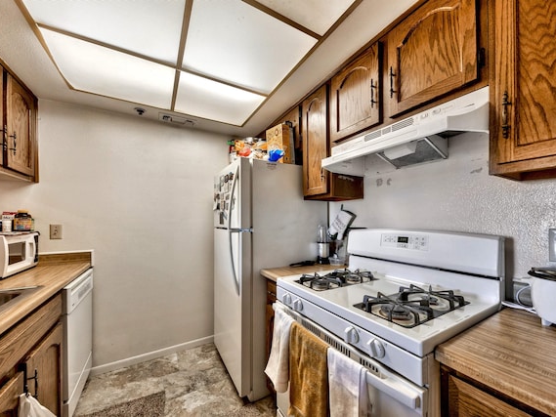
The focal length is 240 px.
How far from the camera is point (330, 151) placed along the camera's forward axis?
167 cm

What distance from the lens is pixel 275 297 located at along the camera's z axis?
1633 millimetres

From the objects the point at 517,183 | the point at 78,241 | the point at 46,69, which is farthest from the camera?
the point at 78,241

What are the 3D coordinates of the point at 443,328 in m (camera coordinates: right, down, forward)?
(0.52, 0.38, 0.76)

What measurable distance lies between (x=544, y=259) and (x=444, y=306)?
0.44m

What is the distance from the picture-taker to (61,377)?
4.65 feet

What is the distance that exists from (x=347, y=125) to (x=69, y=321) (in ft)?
6.76

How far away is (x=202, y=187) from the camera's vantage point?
2554mm

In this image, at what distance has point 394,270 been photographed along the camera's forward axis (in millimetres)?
1402

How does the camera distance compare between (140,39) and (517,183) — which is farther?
(140,39)

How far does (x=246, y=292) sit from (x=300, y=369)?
0.72 meters

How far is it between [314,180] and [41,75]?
196cm

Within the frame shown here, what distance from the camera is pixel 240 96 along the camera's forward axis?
1932 millimetres

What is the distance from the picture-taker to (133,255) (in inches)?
88.5

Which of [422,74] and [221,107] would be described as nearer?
[422,74]

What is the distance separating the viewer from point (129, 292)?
7.30 ft

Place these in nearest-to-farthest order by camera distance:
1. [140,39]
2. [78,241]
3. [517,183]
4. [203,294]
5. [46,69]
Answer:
[517,183] → [140,39] → [46,69] → [78,241] → [203,294]

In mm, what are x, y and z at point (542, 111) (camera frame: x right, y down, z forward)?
(847, -309, 759)

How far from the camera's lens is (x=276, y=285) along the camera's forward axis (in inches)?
61.9

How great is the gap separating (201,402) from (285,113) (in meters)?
2.37

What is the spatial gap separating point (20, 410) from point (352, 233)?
1.77m

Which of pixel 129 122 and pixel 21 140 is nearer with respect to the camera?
pixel 21 140

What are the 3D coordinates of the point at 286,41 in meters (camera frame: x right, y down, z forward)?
(0.05, -0.93, 1.35)
